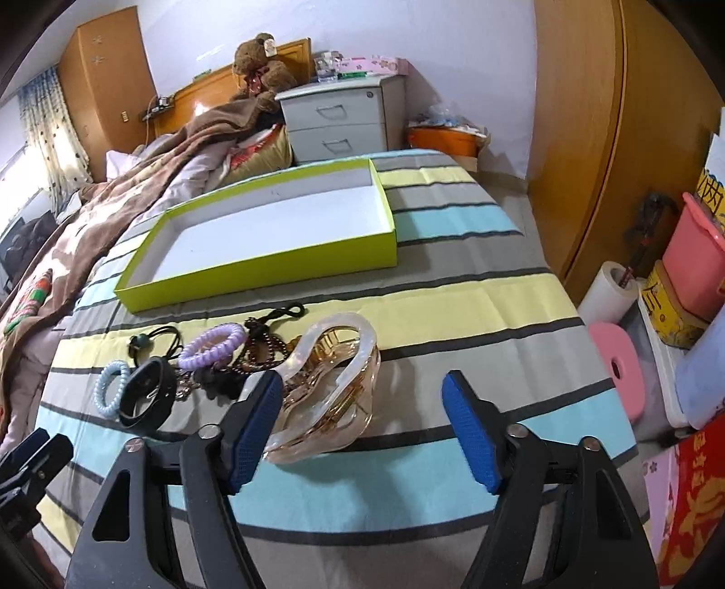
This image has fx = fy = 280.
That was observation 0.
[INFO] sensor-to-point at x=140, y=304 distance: 8.3 inches
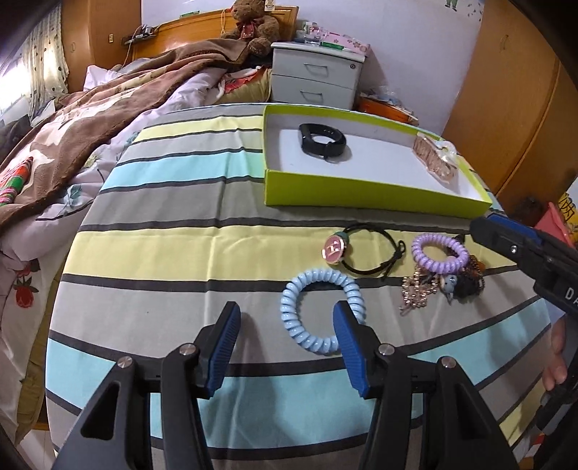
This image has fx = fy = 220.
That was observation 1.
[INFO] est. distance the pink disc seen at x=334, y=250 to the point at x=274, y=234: 1.8 inches
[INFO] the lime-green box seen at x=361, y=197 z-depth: 6.8 inches
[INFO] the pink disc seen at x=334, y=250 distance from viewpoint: 5.7 inches
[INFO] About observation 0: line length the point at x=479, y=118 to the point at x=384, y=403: 54.3 inches
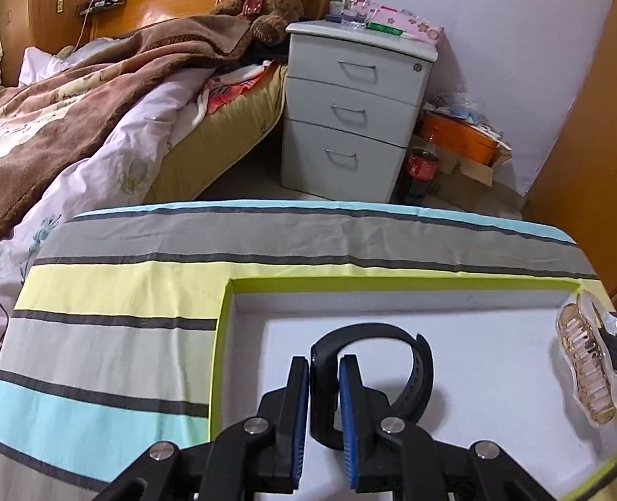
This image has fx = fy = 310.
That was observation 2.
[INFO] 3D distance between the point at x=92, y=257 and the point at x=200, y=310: 4.3 inches
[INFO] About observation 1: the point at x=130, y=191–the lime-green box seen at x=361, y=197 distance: 8.5 inches
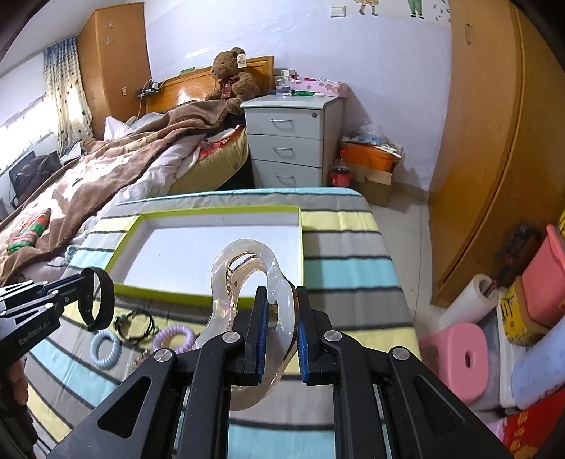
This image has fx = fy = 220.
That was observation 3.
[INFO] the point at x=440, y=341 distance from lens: 19.5 inches
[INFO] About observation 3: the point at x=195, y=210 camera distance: 13.0 inches
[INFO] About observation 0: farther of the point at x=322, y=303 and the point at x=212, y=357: The point at x=322, y=303
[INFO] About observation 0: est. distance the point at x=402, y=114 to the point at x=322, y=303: 45.9 inches
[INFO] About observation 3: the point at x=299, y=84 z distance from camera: 40.5 inches
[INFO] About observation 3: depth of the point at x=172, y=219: 13.4 inches
